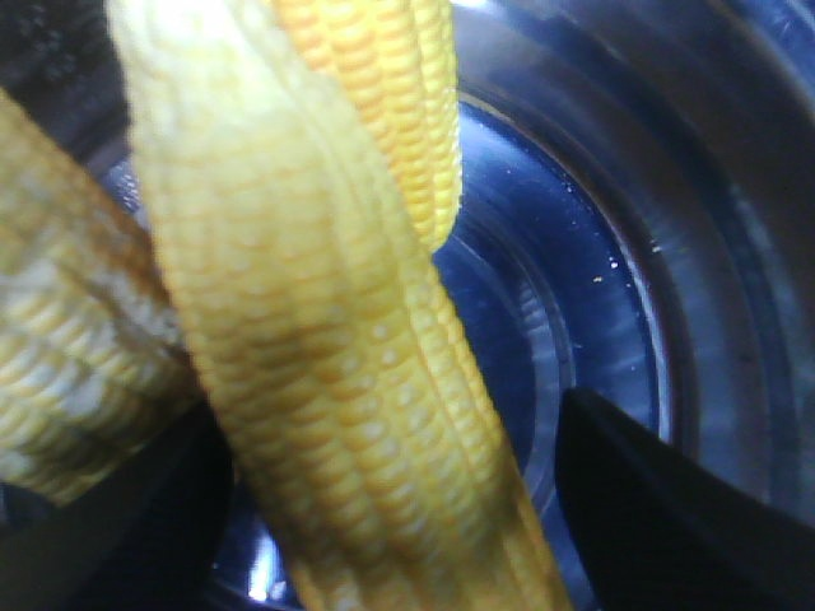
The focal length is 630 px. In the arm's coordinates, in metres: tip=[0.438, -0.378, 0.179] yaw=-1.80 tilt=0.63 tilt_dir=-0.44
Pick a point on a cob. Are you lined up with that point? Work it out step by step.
Cob: pixel (329, 349)
Going straight down, the gripper lands at: (392, 437)
Gap right in the picture ≈ -0.016 m
Gap up in the picture ≈ 0.012 m
Picture right, in the arm's axes = (cos(yaw), sin(yaw)) = (cos(-1.80), sin(-1.80)) = (-0.227, -0.974)
Picture up, in the arm's axes = (-sin(yaw), cos(yaw)) = (0.974, -0.227)
Move = gap right × picture right + gap up × picture up = -0.016 × (-0.227, -0.974) + 0.012 × (0.974, -0.227) = (0.015, 0.013) m
New position = tip + move = (0.438, -0.378) + (0.015, 0.013) = (0.453, -0.365) m
Length of the move = √(0.015² + 0.013²) = 0.01985 m
Lined up (within 0.02 m)? 0.01985 < 0.02, so yes
